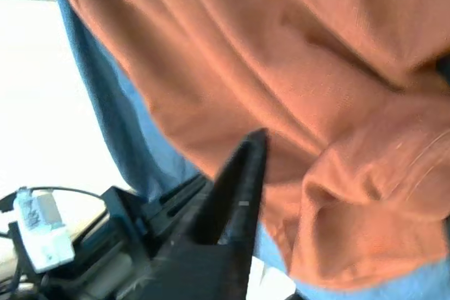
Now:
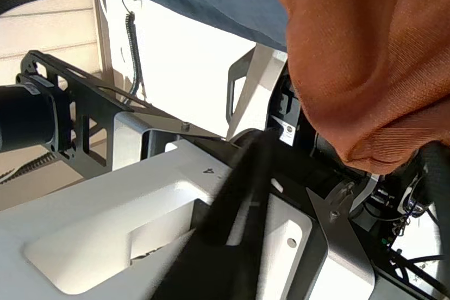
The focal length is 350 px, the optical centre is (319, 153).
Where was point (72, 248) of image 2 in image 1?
out of view
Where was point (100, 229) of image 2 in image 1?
out of view
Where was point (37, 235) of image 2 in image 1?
out of view
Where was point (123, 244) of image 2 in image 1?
out of view
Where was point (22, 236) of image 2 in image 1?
out of view
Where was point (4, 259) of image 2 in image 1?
out of view
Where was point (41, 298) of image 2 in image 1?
out of view
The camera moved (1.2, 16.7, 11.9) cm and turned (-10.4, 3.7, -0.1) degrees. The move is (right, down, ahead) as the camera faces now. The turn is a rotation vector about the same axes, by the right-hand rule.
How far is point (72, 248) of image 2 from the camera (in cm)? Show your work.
In image 1: out of view, so can't triangulate
Depth ~ 27.0 cm
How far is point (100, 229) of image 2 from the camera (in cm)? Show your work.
In image 1: out of view, so can't triangulate
Depth ~ 28.7 cm
